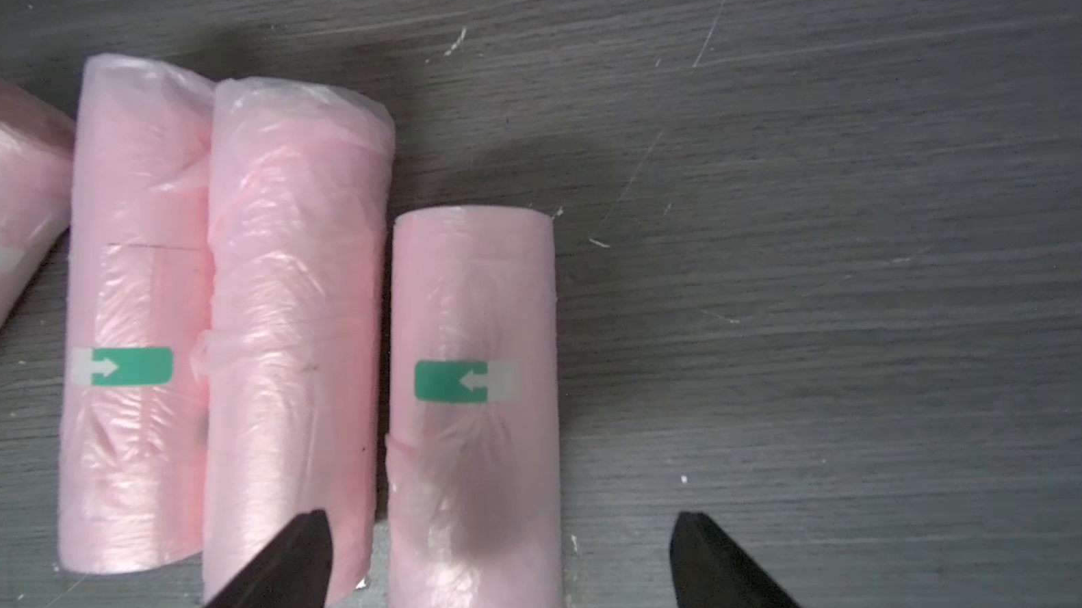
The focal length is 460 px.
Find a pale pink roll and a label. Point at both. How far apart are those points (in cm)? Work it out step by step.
Pale pink roll: at (475, 601), depth ~ 11.3 cm
Label: at (448, 381), depth ~ 11.6 cm
Difference in the image plane ~ 5.0 cm
Depth difference = 11.6 - 11.3 = 0.3 cm
Distance = sqrt(difference in the image plane**2 + depth difference**2) = sqrt(5.0**2 + 0.3**2) = 5.0 cm
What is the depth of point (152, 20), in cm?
18.3
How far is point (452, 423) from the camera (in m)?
0.115
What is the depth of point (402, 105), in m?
0.170
